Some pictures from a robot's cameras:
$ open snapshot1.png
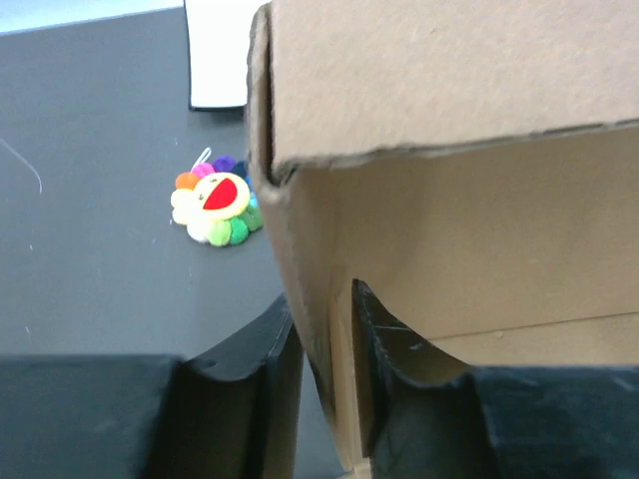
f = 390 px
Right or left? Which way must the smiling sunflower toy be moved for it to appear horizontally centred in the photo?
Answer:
right
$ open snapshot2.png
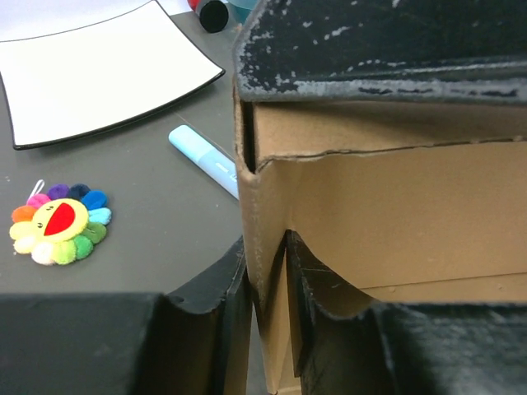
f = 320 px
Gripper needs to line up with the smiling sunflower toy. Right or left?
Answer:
left
